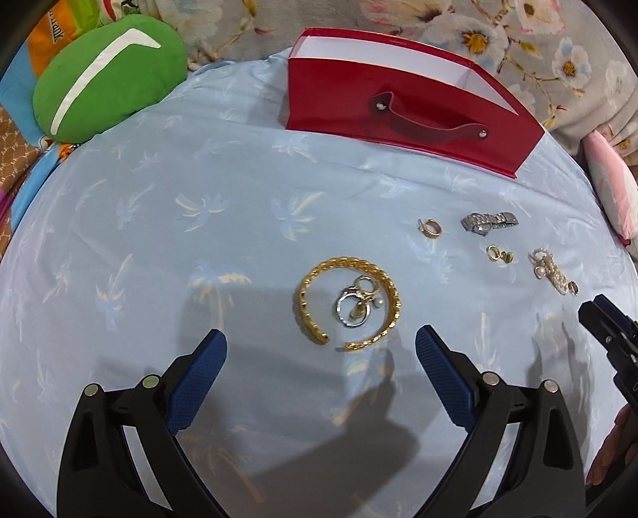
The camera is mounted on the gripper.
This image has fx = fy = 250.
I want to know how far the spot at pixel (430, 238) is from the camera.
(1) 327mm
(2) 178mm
2
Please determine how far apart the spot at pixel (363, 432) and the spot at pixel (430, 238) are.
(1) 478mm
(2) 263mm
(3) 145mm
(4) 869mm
3
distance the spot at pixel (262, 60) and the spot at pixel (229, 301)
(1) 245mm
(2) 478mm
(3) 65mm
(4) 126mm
2
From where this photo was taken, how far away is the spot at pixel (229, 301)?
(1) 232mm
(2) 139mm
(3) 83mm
2
